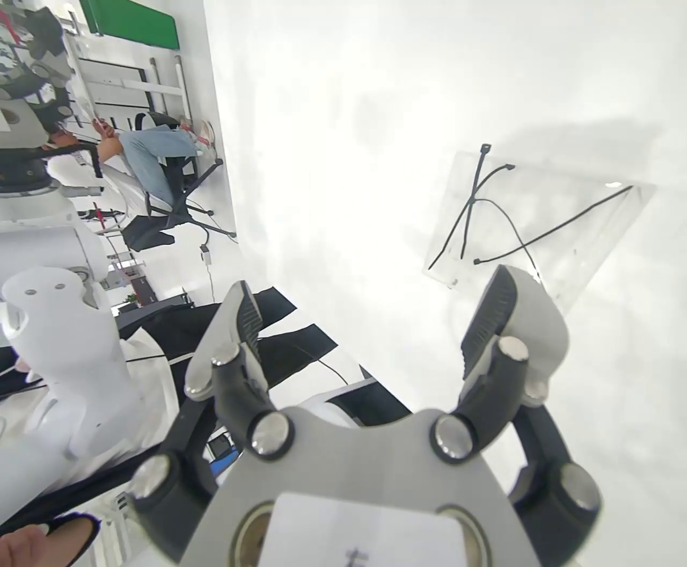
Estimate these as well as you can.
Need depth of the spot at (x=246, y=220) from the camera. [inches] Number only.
18.9
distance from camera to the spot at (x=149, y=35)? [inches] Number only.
66.5
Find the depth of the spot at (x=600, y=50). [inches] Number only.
4.9
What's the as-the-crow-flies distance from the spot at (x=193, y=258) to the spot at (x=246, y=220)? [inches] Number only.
149.9
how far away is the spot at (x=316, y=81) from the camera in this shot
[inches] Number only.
10.1
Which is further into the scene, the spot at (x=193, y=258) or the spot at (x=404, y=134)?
spot at (x=193, y=258)
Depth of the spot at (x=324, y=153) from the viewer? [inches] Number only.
11.1
